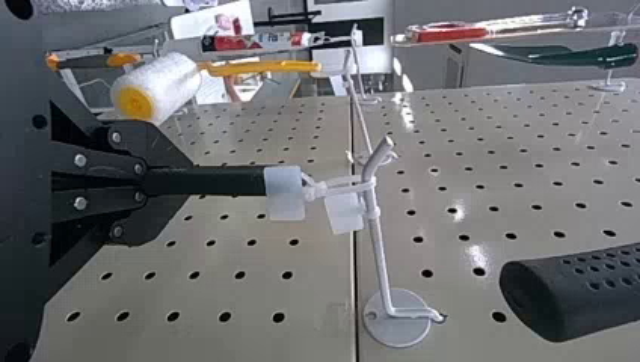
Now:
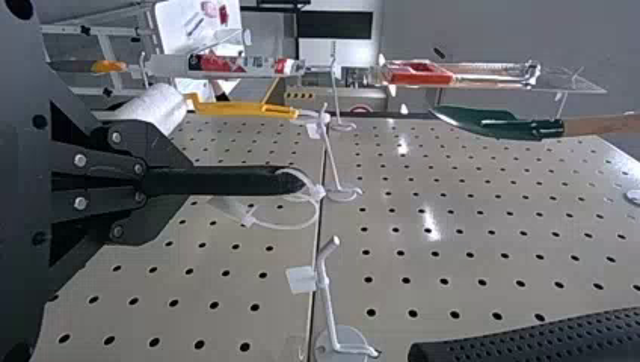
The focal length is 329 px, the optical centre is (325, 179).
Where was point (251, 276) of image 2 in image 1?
[280, 244]
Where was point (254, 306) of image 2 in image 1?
[286, 275]
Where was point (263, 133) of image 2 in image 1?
[284, 113]
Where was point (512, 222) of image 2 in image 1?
[581, 172]
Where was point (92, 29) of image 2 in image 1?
[114, 50]
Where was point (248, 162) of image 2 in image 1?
[270, 139]
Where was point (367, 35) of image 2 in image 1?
[380, 41]
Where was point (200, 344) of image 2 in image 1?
[225, 317]
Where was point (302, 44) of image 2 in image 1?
[316, 54]
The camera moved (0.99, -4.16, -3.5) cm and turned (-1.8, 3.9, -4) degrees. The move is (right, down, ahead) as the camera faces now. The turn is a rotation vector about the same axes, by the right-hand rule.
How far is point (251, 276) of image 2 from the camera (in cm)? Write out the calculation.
Same point in image 1: (280, 244)
Lens distortion: small
Without the rotation = (280, 244) rotated by (1.8, -3.9, 4) degrees = (253, 230)
Disparity in y = 230 - 276 = -46 px
Pixels from centre = 230 - 179 = 51 px
Depth = (focal length * move down - pixels from centre * move ahead) / disparity = (329 * (-4.16) - 51 * (-3.5)) / (-46) = (-1368.64 - (-178.5)) / (-46) = -1190.14 / (-46) = 25.9 cm
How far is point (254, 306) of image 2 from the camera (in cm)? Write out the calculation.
Same point in image 1: (286, 275)
Lens distortion: small
Without the rotation = (286, 275) rotated by (1.8, -3.9, 4) degrees = (257, 261)
Disparity in y = 261 - 306 = -45 px
Pixels from centre = 261 - 179 = 82 px
Depth = (focal length * move down - pixels from centre * move ahead) / disparity = (329 * (-4.16) - 82 * (-3.5)) / (-45) = (-1368.64 - (-287)) / (-45) = -1081.64 / (-45) = 24.0 cm
